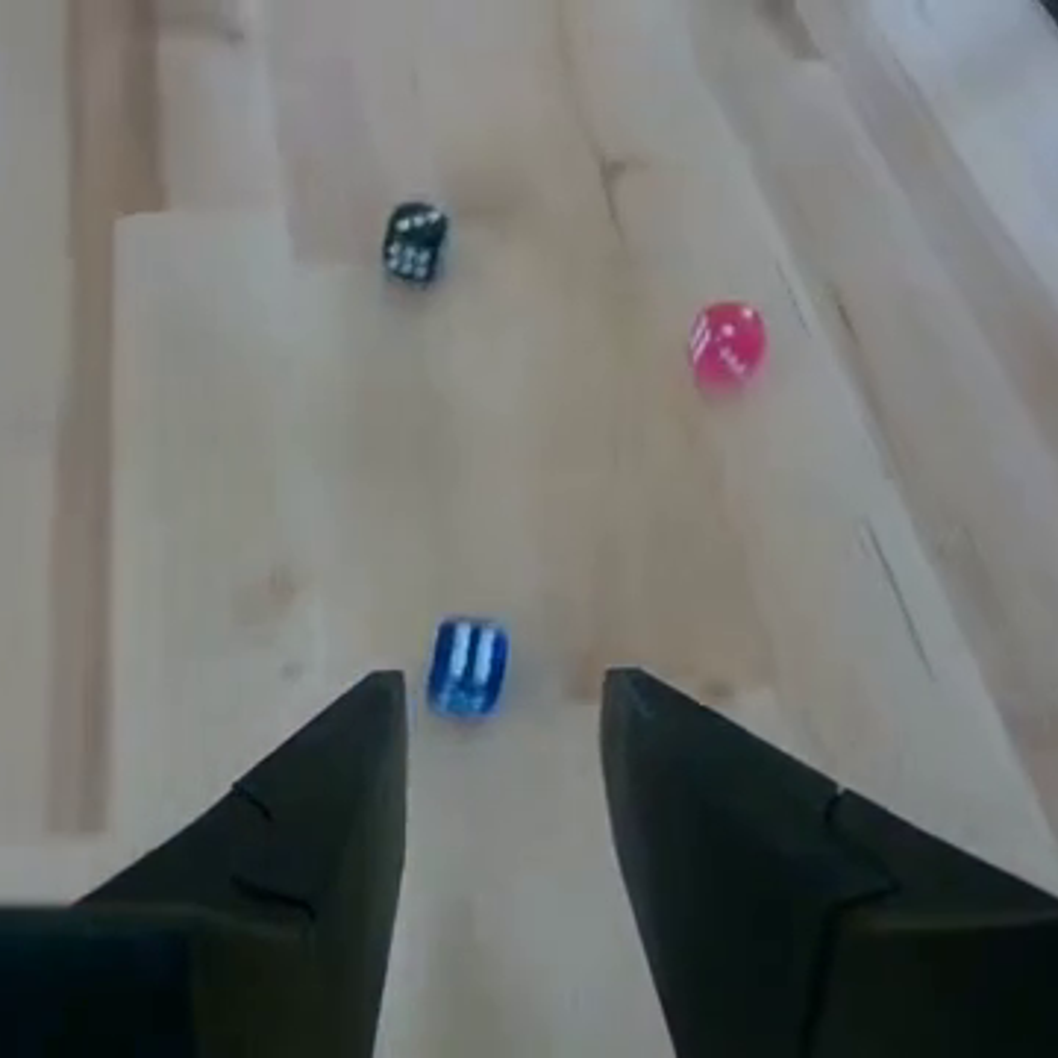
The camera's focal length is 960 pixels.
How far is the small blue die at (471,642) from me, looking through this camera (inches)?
Looks like 7.0 in.
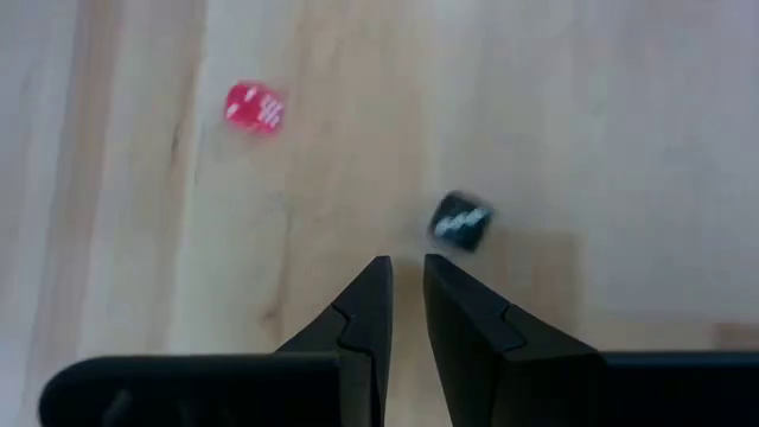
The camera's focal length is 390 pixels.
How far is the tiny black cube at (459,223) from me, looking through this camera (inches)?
Looks like 4.1 in.
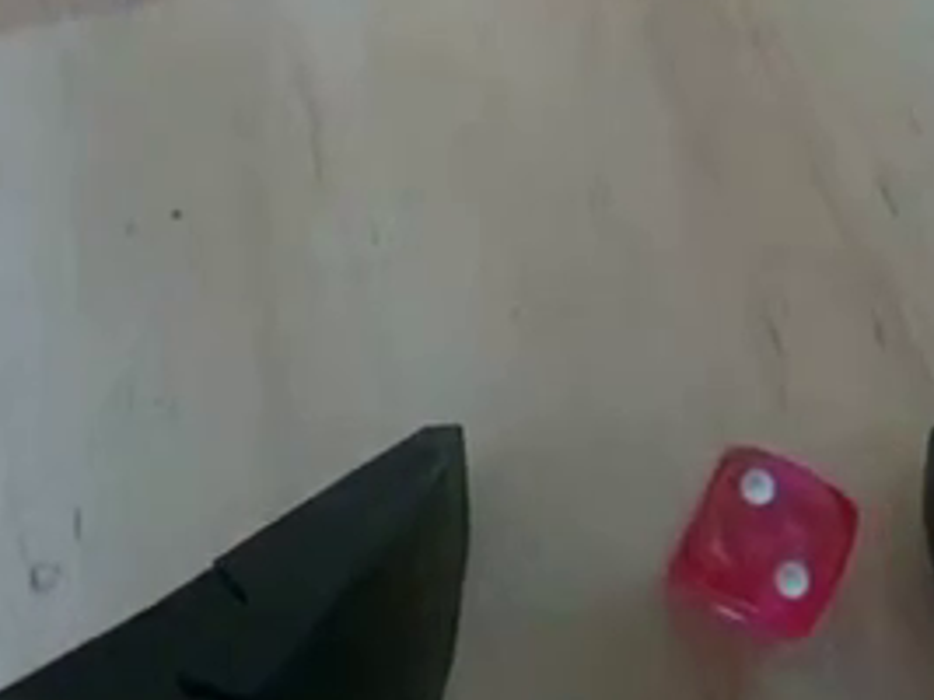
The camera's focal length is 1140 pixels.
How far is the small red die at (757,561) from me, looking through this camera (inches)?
Looks like 4.0 in.
